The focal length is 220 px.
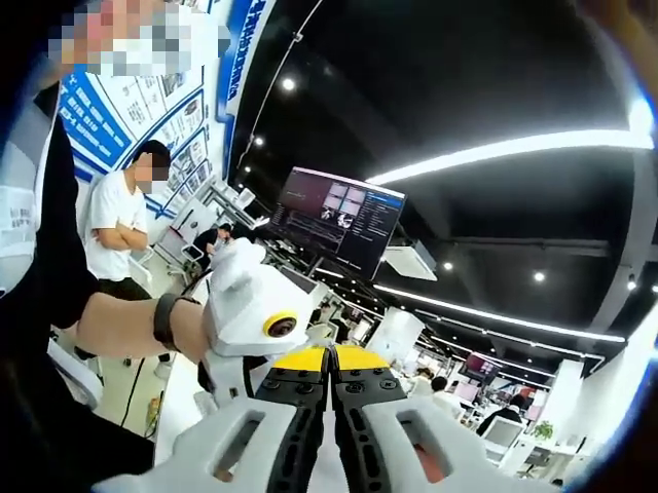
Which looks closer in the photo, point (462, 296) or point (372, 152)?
point (372, 152)

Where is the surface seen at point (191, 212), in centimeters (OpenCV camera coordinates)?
(-275.5, -75.1, 366.6)

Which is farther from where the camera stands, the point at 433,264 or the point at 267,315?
the point at 433,264

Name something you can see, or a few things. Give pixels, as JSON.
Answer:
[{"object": "white shirt", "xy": [115, 221]}]

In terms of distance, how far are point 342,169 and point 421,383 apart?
3.905 metres

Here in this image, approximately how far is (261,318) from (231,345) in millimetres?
29

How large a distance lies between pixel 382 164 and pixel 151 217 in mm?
3361

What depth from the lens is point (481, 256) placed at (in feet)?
9.026

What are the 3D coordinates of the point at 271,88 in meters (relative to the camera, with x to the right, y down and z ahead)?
(-0.795, -2.226, 2.312)

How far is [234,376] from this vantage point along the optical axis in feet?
0.405

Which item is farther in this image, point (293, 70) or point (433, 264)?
point (433, 264)

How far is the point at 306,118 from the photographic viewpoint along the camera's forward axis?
2.671 metres

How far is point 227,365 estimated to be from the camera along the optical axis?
0.415ft

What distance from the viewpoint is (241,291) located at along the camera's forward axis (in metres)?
0.133

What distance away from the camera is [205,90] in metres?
1.333

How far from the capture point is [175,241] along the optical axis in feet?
11.414

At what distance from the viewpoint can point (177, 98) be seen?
105.2 cm

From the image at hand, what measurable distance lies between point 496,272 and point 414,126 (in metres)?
2.612
